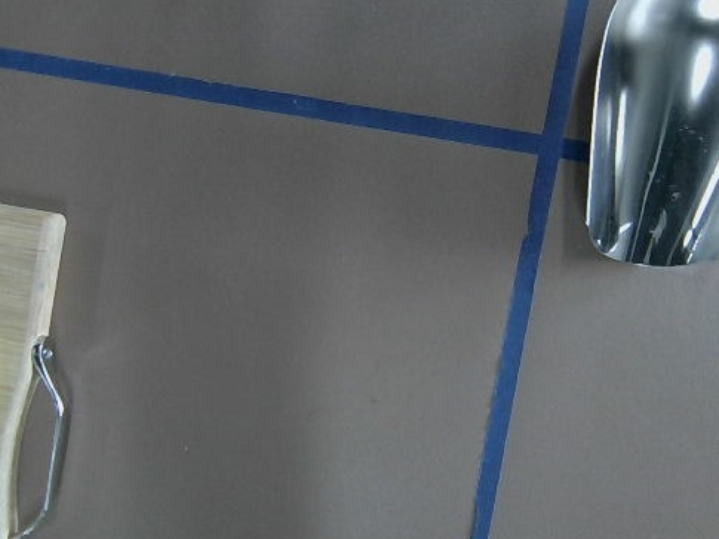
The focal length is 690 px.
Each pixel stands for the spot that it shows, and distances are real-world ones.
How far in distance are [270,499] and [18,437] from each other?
0.130 meters

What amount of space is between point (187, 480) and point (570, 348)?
0.203 m

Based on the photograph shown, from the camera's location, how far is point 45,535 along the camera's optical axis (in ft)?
1.148

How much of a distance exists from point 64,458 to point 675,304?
0.315 meters

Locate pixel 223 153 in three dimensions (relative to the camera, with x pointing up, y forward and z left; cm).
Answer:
(5.8, 33.7, 6.8)

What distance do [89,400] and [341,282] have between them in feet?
0.465

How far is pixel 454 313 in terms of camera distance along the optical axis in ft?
1.123

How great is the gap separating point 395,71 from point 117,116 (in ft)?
0.457

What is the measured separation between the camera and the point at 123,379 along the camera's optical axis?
34.5 cm

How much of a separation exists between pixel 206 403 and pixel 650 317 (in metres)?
0.224

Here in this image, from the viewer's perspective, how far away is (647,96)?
0.306 meters

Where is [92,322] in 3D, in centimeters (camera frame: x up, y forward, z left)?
(-2.7, 34.3, 13.5)

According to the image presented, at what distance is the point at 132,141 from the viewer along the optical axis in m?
0.337

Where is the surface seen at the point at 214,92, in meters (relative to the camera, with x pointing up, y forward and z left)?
(0.088, 0.335, 0.072)

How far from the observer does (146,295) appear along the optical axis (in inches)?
13.47

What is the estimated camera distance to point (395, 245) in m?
0.340

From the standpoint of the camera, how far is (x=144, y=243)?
0.340 metres

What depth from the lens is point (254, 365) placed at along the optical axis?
34.5 cm
